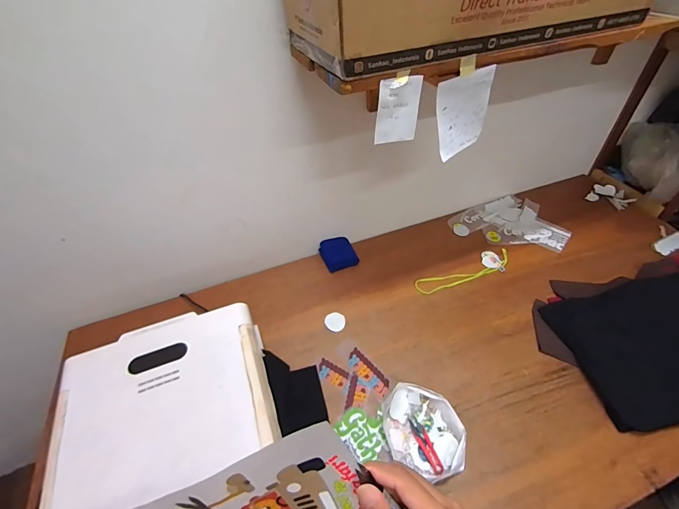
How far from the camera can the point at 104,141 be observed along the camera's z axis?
723 mm

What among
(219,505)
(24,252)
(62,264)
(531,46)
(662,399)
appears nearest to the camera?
(219,505)

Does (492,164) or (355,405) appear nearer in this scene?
(355,405)

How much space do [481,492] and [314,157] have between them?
0.921 metres

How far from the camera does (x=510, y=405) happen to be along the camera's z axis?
80.0 centimetres

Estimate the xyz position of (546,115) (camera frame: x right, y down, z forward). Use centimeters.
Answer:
(71.9, -48.3, 116.0)

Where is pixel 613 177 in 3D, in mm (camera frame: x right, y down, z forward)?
(1143, -322, 1393)

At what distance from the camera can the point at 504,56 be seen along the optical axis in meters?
0.579

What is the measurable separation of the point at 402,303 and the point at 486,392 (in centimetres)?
32.1

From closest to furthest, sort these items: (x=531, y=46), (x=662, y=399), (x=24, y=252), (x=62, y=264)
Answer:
1. (x=531, y=46)
2. (x=662, y=399)
3. (x=24, y=252)
4. (x=62, y=264)

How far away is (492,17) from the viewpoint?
525 mm

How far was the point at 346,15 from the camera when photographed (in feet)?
1.482

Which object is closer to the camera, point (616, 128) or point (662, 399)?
point (662, 399)

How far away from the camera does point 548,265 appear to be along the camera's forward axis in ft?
3.603

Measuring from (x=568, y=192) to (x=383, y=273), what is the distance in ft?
2.877

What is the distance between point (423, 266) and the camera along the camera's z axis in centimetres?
112.8

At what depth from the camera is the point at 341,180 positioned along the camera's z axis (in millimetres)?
1068

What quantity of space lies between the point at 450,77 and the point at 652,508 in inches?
70.53

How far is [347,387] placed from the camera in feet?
2.777

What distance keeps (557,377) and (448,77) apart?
76.0cm

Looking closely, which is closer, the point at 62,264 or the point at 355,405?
the point at 355,405

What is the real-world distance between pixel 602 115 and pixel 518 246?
624 mm

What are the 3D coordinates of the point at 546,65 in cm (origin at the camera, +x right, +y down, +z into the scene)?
(62.9, -57.4, 101.5)
